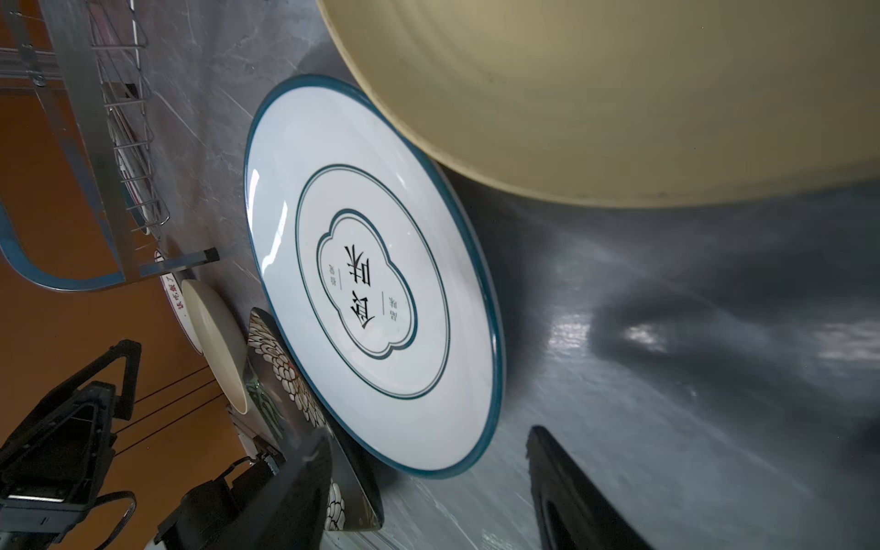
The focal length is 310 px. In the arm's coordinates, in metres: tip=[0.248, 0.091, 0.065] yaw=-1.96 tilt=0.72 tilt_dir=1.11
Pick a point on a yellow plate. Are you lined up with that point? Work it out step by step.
Yellow plate: at (582, 101)
Going straight down, the gripper lands at: (483, 380)
Offset right in the image ≈ 0.016 m
Offset up in the image ≈ 0.089 m
Image right, in the arm's axes = (cos(yaw), sin(yaw)) = (cos(-1.96), sin(-1.96)) = (-0.379, -0.925)
Image up, in the arm's axes = (-sin(yaw), cos(yaw)) = (0.925, -0.379)
Move = offset right × image right + offset up × image up = 0.016 × (-0.379, -0.925) + 0.089 × (0.925, -0.379) = (0.076, -0.049) m
Goal = tip + move = (0.248, 0.091) + (0.076, -0.049) = (0.324, 0.042) m
Length of the move = √(0.076² + (-0.049)²) = 0.090 m
Lined up (within 0.02 m)? 0.090 ≥ 0.02, so no
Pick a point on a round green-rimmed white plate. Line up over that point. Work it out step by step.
Round green-rimmed white plate: at (368, 255)
Going straight down, the gripper lands at: (483, 380)
Offset right in the image ≈ -0.085 m
Offset up in the image ≈ 0.020 m
Image right, in the arm's axes = (cos(yaw), sin(yaw)) = (cos(-1.96), sin(-1.96)) = (-0.379, -0.925)
Image up, in the arm's axes = (-sin(yaw), cos(yaw)) = (0.925, -0.379)
Move = offset right × image right + offset up × image up = -0.085 × (-0.379, -0.925) + 0.020 × (0.925, -0.379) = (0.051, 0.071) m
Goal = tip + move = (0.248, 0.091) + (0.051, 0.071) = (0.299, 0.162) m
Length of the move = √(0.051² + 0.071²) = 0.087 m
Already lined up (within 0.02 m)? 0.087 ≥ 0.02, so no
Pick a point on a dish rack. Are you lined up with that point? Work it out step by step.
Dish rack: at (96, 92)
Going straight down, the gripper lands at: (483, 380)
Offset right in the image ≈ -0.198 m
Offset up in the image ≈ 0.096 m
Image right, in the arm's axes = (cos(yaw), sin(yaw)) = (cos(-1.96), sin(-1.96)) = (-0.379, -0.925)
Image up, in the arm's axes = (-sin(yaw), cos(yaw)) = (0.925, -0.379)
Move = offset right × image right + offset up × image up = -0.198 × (-0.379, -0.925) + 0.096 × (0.925, -0.379) = (0.164, 0.147) m
Goal = tip + move = (0.248, 0.091) + (0.164, 0.147) = (0.412, 0.238) m
Length of the move = √(0.164² + 0.147²) = 0.220 m
Lined up (within 0.02 m)? 0.220 ≥ 0.02, so no
